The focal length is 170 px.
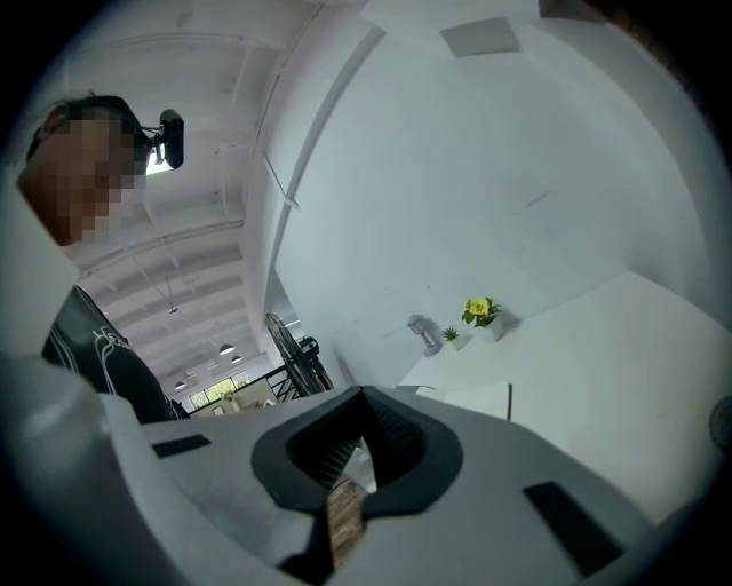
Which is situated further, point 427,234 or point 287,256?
point 287,256

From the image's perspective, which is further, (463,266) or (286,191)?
(286,191)

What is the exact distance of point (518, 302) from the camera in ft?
1.48

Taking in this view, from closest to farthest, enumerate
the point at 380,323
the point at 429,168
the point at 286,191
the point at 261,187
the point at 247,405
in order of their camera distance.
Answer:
the point at 429,168
the point at 380,323
the point at 286,191
the point at 261,187
the point at 247,405

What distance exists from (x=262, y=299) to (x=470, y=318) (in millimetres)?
3016

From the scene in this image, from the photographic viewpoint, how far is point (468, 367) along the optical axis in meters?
0.43

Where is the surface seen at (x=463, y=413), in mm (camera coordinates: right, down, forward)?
(46, 56, 67)

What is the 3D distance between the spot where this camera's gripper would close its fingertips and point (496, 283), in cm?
58.2

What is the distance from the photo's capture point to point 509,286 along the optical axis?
461mm

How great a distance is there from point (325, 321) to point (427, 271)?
3.183ft

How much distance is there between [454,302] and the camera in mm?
614

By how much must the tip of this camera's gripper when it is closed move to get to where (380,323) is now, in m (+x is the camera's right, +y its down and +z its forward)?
(0.079, 0.096, 0.826)

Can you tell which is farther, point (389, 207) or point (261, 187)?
point (261, 187)

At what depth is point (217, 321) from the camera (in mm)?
3681

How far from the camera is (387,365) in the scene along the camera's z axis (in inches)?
39.61

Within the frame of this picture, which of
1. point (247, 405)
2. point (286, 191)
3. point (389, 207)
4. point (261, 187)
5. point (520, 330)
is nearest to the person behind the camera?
point (520, 330)

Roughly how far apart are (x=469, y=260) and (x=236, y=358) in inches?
230.90

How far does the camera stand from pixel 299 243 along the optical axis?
130.7 centimetres

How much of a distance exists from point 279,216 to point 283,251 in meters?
0.38

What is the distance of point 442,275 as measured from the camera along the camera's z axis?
2.027ft

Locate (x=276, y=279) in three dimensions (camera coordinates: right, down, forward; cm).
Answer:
(-123.2, -21.9, 218.9)

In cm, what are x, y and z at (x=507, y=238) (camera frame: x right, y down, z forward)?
(42.5, -17.4, 42.7)

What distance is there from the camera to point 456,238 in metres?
0.54

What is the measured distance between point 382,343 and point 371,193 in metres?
0.78

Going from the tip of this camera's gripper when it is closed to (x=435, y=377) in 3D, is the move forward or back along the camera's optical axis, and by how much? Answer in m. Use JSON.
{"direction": "forward", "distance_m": 0.395}

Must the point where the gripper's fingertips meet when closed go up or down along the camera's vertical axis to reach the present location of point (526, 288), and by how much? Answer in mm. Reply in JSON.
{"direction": "up", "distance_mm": 75}

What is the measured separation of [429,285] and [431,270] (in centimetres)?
6.2
